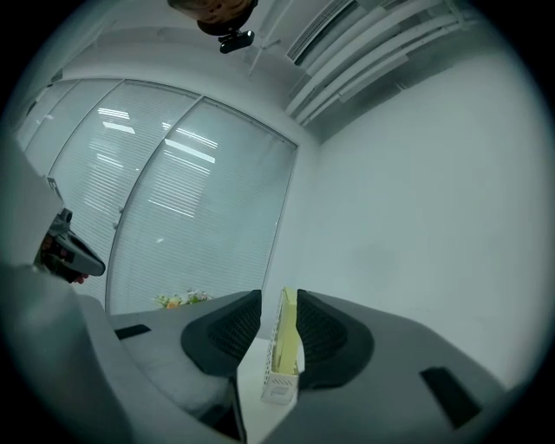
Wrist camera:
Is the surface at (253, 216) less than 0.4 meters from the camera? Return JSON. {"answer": false}
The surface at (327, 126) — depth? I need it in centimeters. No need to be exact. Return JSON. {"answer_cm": 161}
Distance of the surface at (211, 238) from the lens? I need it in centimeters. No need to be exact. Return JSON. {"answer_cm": 84}
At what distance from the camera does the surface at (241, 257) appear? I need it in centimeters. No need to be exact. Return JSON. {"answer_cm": 92}
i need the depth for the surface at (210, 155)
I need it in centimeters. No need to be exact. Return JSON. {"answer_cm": 90}
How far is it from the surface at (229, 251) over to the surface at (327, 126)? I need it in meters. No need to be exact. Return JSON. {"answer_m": 2.08}
